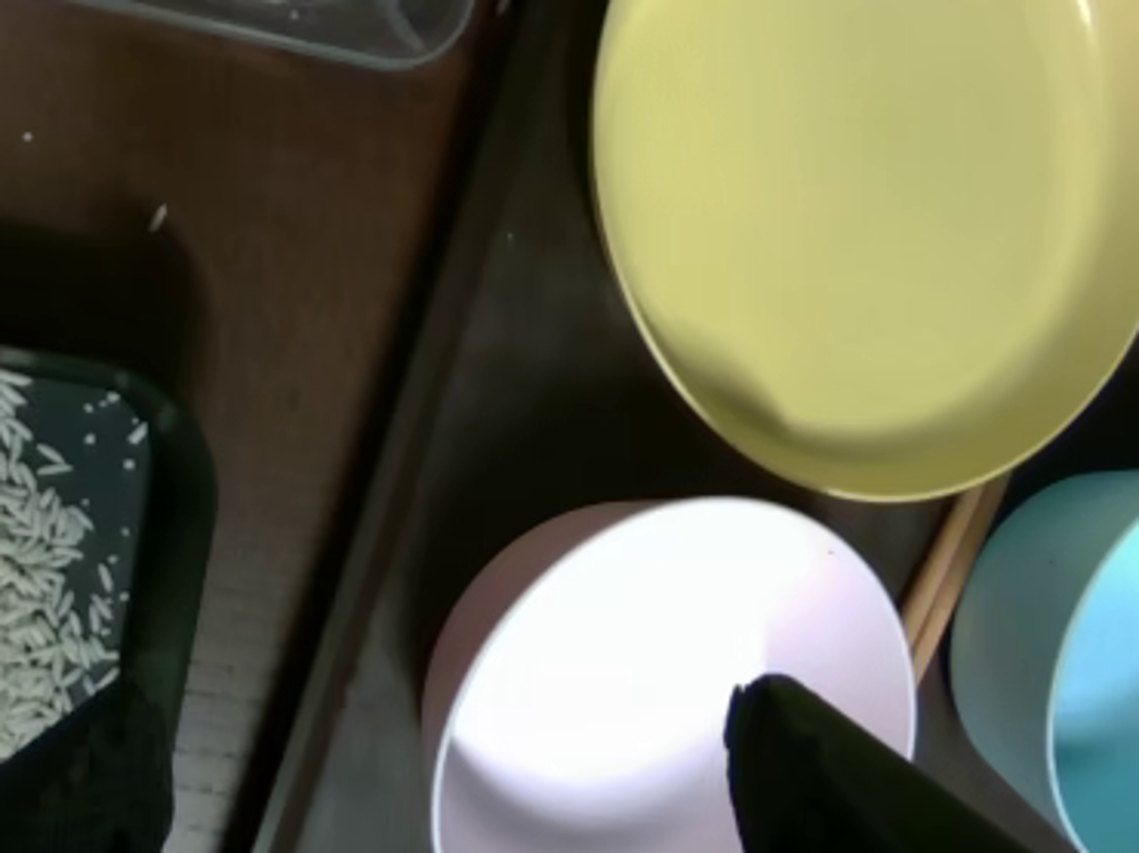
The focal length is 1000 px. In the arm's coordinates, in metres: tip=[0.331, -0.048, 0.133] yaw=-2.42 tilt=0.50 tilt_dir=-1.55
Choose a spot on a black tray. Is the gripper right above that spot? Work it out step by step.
Black tray: pixel (546, 426)
Spot straight below the gripper: (231, 473)
Gap right in the image ≈ 0.077 m
Gap up in the image ≈ 0.008 m
Image right, in the arm's axes = (cos(yaw), sin(yaw)) = (cos(-2.42), sin(-2.42)) = (-0.751, -0.661)
Image up, in the arm's axes = (-sin(yaw), cos(yaw)) = (0.661, -0.751)
Move = gap right × image right + gap up × image up = 0.077 × (-0.751, -0.661) + 0.008 × (0.661, -0.751) = (-0.053, -0.057) m
New position = tip + move = (0.331, -0.048) + (-0.053, -0.057) = (0.278, -0.105) m
Length of the move = √((-0.053)² + (-0.057)²) = 0.078 m
Lined up (within 0.02 m)? 0.078 ≥ 0.02, so no
